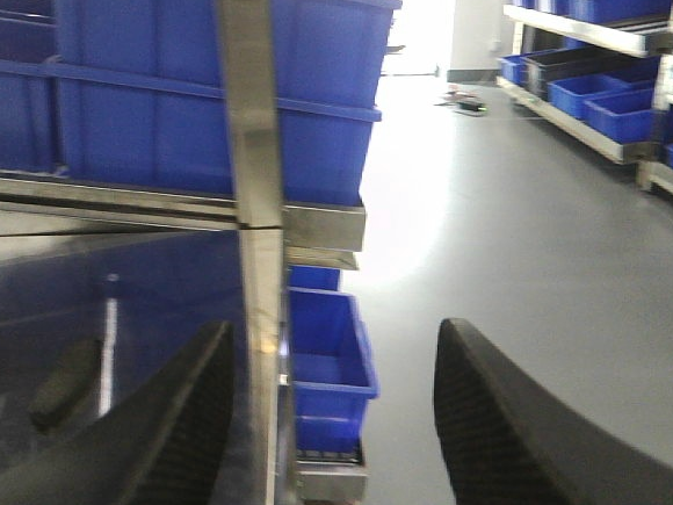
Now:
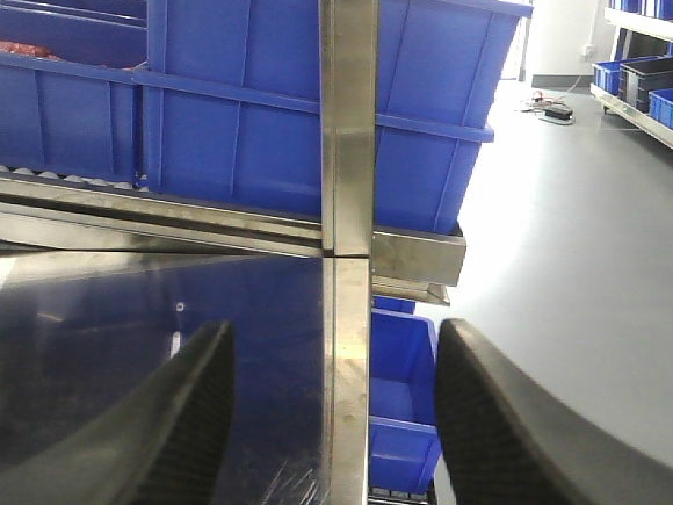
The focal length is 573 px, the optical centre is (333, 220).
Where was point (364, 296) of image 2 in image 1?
[275, 258]
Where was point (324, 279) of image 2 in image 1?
[241, 248]
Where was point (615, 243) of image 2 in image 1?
[523, 221]
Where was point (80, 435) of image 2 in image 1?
on the gripper
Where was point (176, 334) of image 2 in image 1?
[102, 300]
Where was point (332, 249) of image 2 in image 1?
[246, 222]
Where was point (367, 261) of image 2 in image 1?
[279, 231]
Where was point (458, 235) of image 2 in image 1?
[360, 205]
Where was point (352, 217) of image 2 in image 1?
[262, 193]
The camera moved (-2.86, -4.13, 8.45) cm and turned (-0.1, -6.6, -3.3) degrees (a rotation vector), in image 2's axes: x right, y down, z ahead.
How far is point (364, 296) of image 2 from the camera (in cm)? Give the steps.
In image 1: (275, 258)
Lens distortion: small
Without the rotation = (275, 258) rotated by (0.1, 6.6, 3.3) degrees = (339, 255)
Shift in y = 255 - 296 = -41 px
Pixels from centre = 255 - 220 = 35 px
Depth = (focal length * move down - pixels from centre * move ahead) / shift = (573 * (-4.13) - 35 * 8.45) / (-41) = (-2366.49 - 295.75) / (-41) = -2662.24 / (-41) = 64.9 cm
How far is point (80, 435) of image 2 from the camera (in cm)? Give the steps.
In image 1: it moves with the camera, so can't triangulate
Depth by eye ≈ 7.4 cm
